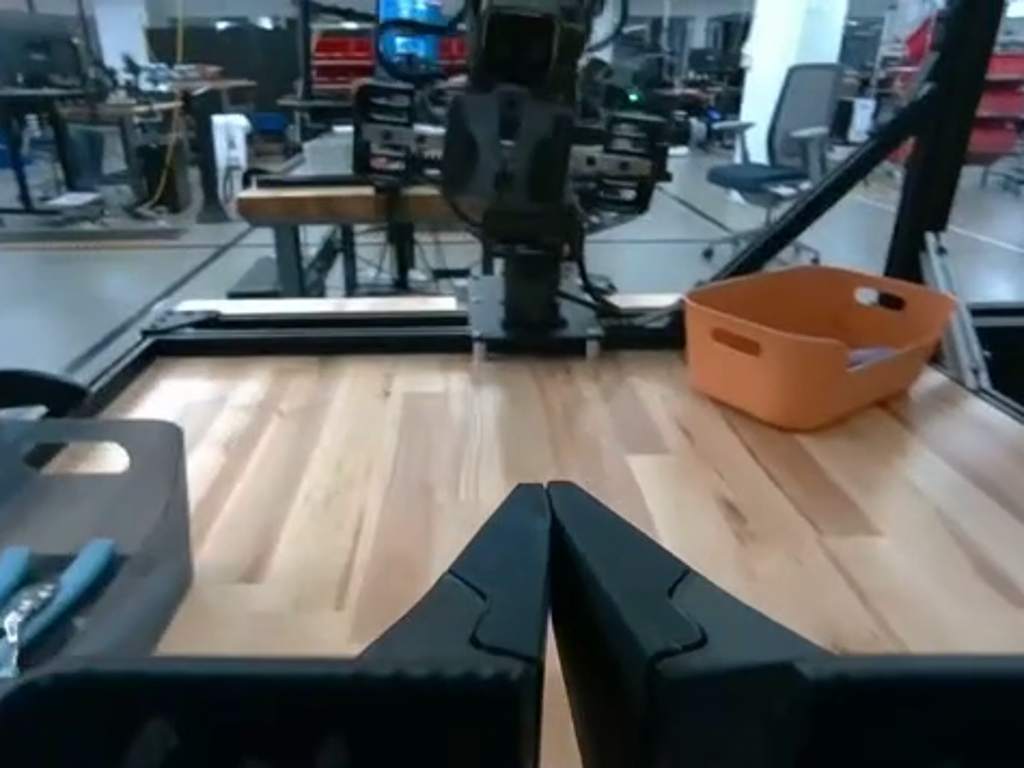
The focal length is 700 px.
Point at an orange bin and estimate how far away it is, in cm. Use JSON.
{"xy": [787, 354], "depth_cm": 49.1}
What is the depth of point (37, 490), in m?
0.383
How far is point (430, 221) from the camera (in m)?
1.639
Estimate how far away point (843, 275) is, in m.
0.638
